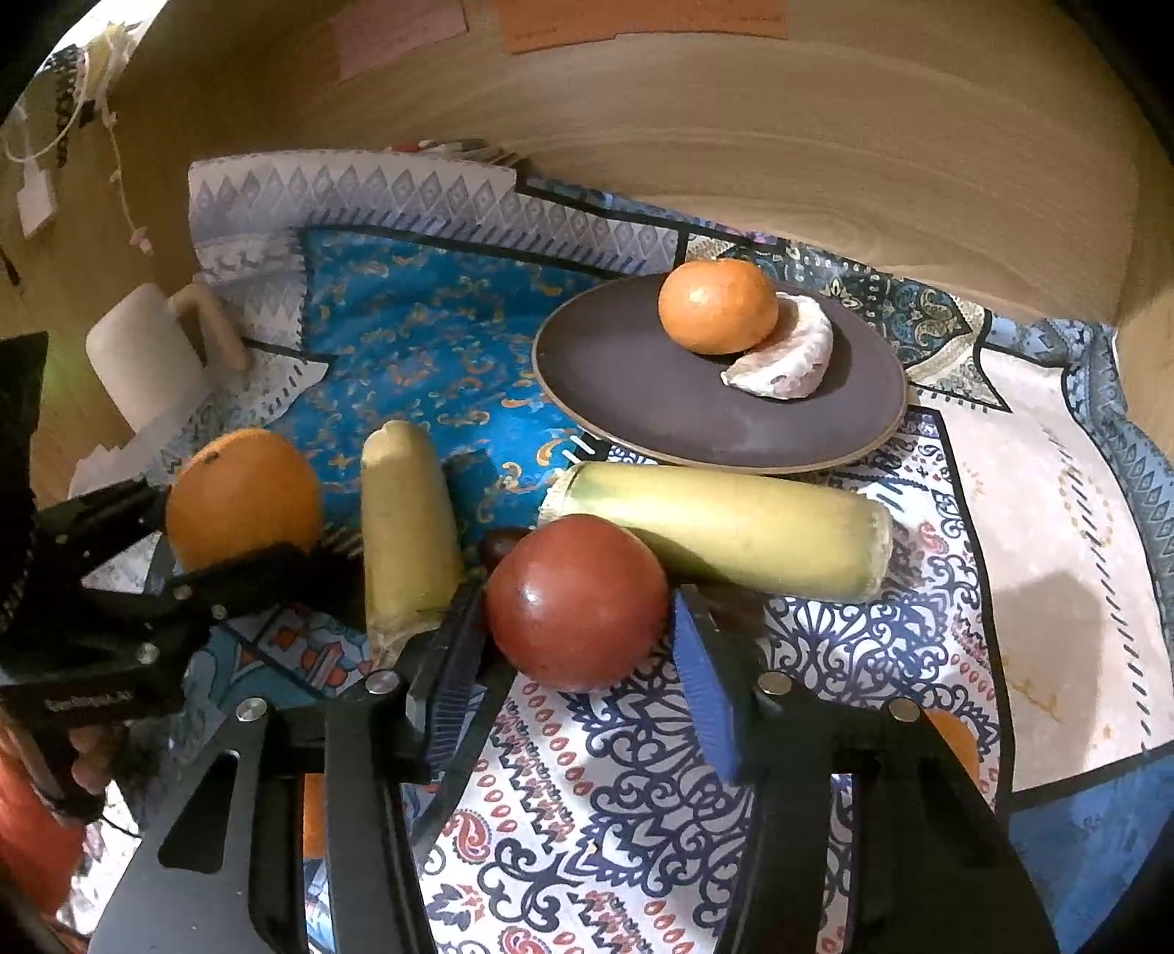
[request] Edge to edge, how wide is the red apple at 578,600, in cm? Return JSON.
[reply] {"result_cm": 4.5}
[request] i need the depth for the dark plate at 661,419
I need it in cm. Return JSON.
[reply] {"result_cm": 19.2}
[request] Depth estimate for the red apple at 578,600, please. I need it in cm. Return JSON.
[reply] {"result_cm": 10.2}
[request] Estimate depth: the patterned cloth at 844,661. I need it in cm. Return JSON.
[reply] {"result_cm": 11.3}
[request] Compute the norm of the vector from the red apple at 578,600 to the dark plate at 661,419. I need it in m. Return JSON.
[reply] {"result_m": 0.112}
